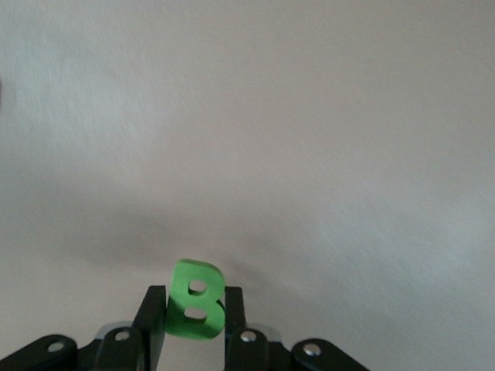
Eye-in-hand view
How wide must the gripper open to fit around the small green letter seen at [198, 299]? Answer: About 0.021 m.
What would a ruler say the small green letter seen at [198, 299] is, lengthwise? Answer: About 0.031 m.
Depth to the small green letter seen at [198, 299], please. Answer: About 0.147 m.
